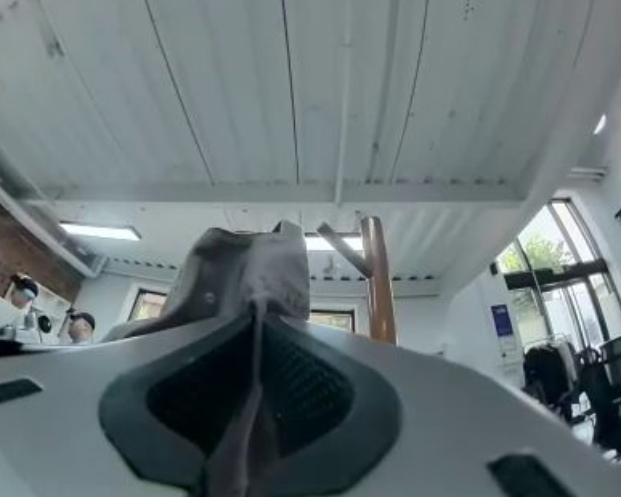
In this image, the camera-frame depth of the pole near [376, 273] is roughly 34 cm.
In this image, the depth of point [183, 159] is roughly 167 cm.
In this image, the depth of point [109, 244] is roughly 303 cm.
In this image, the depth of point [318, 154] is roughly 167 cm.
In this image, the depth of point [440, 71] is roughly 113 cm.
